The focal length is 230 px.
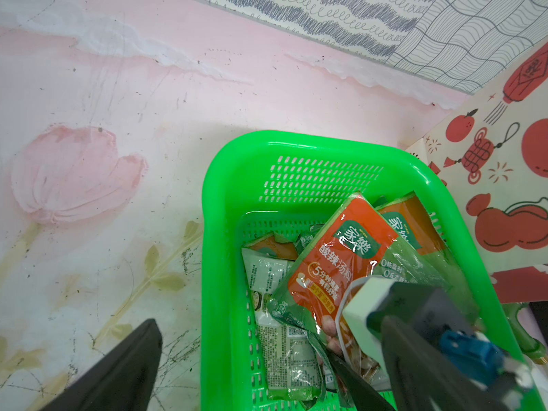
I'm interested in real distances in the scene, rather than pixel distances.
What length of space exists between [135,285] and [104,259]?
36 mm

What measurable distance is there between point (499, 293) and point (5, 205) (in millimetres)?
530

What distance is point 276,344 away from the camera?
21.5cm

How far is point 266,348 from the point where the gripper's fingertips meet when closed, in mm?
140

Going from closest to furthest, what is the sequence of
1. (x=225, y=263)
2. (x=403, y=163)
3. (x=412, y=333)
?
(x=412, y=333) → (x=225, y=263) → (x=403, y=163)

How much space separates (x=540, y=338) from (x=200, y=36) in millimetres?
682

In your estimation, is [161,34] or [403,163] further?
[161,34]

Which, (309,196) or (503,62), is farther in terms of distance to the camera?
(503,62)

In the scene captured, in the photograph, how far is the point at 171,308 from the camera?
0.21 meters

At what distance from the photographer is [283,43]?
42.3cm

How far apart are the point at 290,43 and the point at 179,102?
0.26 meters

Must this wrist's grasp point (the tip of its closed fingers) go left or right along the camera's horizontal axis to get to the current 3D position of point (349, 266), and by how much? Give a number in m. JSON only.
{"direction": "right", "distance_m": 0.075}

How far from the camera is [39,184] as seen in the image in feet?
0.71

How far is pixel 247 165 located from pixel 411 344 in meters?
0.16

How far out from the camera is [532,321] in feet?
1.20

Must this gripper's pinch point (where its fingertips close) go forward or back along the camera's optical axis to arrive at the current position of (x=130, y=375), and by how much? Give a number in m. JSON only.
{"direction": "back", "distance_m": 0.020}

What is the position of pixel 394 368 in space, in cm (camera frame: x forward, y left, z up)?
(9.0, -4.6, -5.8)

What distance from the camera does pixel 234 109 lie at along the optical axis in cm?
32.7

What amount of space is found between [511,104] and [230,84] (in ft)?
1.11

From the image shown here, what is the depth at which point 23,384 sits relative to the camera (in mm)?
168

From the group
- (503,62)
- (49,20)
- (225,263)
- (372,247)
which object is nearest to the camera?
(225,263)

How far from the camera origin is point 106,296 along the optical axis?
7.98 inches

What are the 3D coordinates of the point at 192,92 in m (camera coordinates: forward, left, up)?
(0.314, 0.112, 0.146)

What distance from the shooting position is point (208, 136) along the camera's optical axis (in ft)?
0.97

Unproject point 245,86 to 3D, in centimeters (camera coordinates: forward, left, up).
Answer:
(35.1, 4.4, 17.2)

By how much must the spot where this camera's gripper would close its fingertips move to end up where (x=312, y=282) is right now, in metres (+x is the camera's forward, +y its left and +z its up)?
(0.120, -0.037, -0.018)

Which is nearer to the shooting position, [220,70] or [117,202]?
[117,202]
